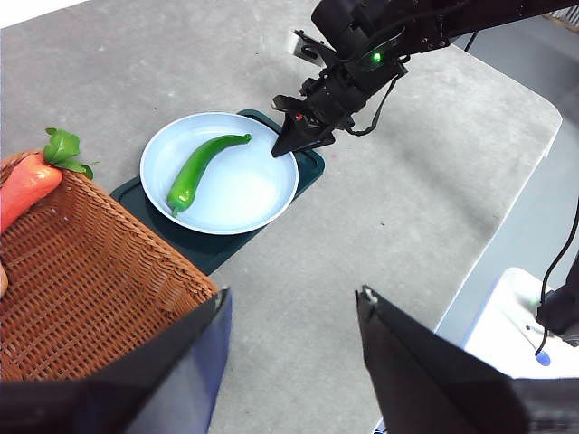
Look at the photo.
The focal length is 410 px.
Prompt: Which one, the brown wicker basket at column 97, row 285 or the pale blue plate at column 248, row 185, is farther from the gripper's fingertips?
Response: the pale blue plate

Prompt: The brown wicker basket at column 97, row 285: which way does the dark tray at column 208, row 250 have to move to get there, right or left?
Response: left

Prompt: Which way do you shift the gripper sideways to widen the gap between it and the glossy green pepper at column 182, row 193?
Response: right

Prompt: If we drive the gripper forward 200 millimeters, do the fingertips go past the point where they'd be even with the dark tray at column 208, row 250? Return a boolean.
Response: false

